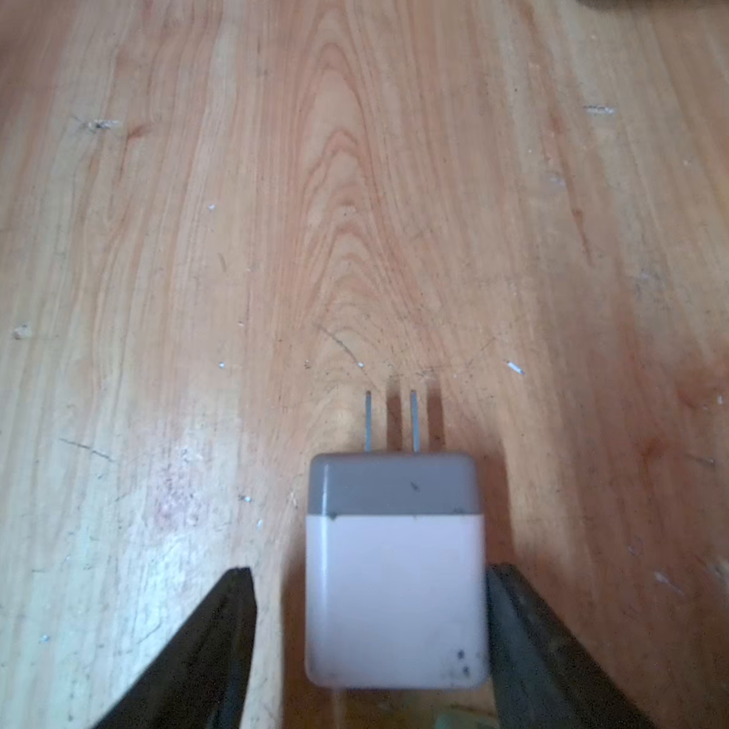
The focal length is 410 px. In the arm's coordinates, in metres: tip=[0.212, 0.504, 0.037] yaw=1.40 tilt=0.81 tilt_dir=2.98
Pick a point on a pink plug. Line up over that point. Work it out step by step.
Pink plug: at (394, 606)
Going straight down, the gripper lands at: (371, 588)
Error right in the image ≈ 0.005 m
Error up in the image ≈ -0.002 m
Image right, in the arm's axes = (cos(yaw), sin(yaw)) = (cos(1.40), sin(1.40)) = (0.170, 0.985)
Image up, in the arm's axes = (-sin(yaw), cos(yaw)) = (-0.985, 0.170)
Move = error right * image right + error up * image up = 0.005 * (0.170, 0.985) + (-0.002) * (-0.985, 0.170) = (0.003, 0.005) m
Target = tip + move = (0.212, 0.504) + (0.003, 0.005) = (0.215, 0.509) m
Distance to move = sqrt(0.003^2 + 0.005^2) = 0.006 m
Lined up before the move (within 0.02 m)? 0.006 < 0.02, so yes
